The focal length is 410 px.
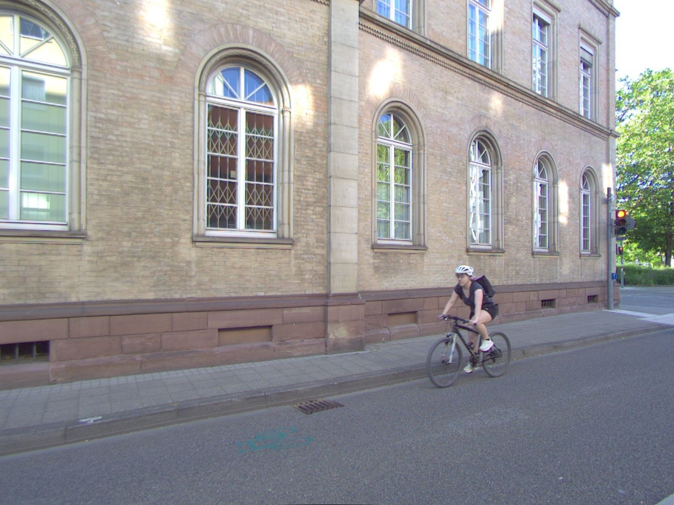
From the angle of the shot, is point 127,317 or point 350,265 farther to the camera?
point 350,265

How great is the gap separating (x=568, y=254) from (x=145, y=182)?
1234cm

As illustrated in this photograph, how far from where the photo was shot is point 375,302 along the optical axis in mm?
7815

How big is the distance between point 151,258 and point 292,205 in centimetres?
226

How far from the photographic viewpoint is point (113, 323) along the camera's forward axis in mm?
5385

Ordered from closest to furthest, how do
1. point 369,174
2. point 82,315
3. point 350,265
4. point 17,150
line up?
point 82,315 < point 17,150 < point 350,265 < point 369,174

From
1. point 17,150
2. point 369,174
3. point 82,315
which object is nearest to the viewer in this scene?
point 82,315

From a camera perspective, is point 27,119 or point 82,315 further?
point 27,119

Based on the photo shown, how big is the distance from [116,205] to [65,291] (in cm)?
121

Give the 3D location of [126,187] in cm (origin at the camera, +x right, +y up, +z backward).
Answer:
(-282, 84, -552)

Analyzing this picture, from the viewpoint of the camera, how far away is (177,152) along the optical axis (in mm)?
5839

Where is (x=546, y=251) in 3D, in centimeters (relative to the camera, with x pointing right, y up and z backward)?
(609, 2, -1215)

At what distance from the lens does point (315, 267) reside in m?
6.87

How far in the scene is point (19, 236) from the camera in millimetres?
4932

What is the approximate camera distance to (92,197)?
5347mm

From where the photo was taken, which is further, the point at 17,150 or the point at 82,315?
the point at 17,150

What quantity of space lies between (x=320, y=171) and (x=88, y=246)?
3.58 metres

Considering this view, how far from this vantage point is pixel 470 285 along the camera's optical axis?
243 inches

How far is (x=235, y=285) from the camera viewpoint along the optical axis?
6224 millimetres

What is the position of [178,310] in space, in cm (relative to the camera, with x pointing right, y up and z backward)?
(-220, -78, -574)

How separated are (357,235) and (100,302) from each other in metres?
4.27

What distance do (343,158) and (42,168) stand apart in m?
4.41

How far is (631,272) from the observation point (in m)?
31.3
